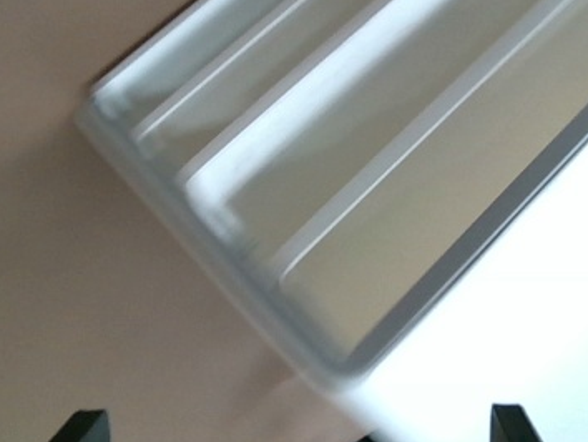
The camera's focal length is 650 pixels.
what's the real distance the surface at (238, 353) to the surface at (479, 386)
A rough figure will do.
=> 38 centimetres
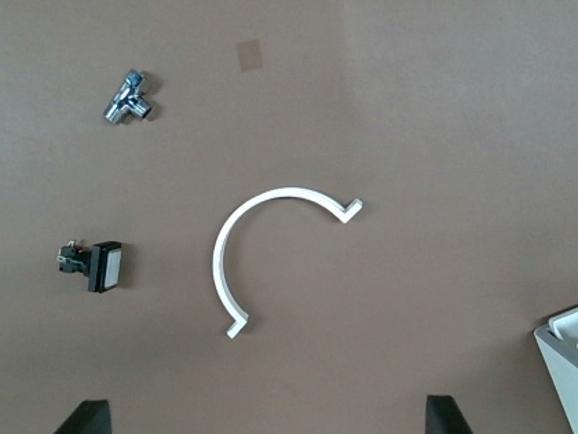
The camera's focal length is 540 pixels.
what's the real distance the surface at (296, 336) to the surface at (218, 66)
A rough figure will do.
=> 30 centimetres
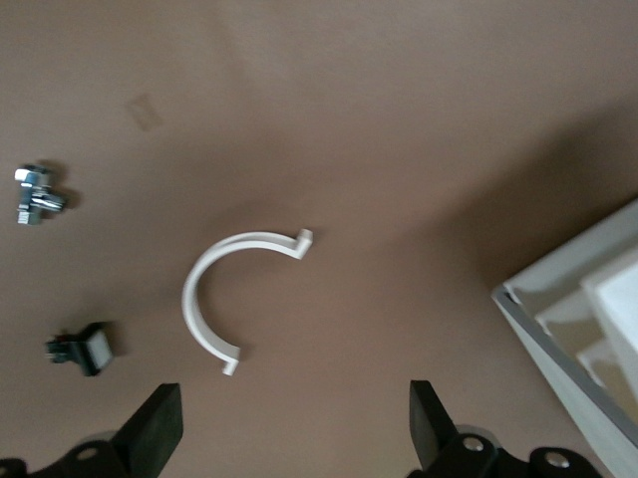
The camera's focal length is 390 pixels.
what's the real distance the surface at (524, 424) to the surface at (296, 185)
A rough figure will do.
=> 49 centimetres
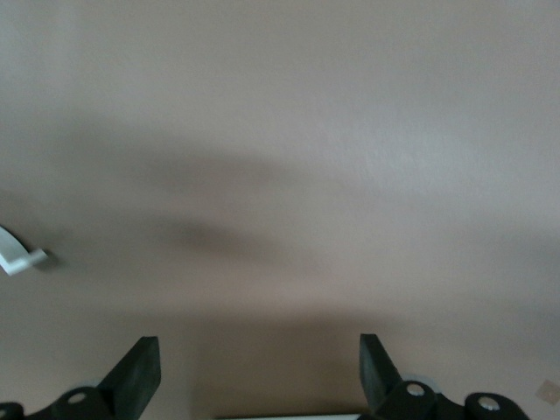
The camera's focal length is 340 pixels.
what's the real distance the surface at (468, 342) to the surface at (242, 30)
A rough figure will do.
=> 39 centimetres
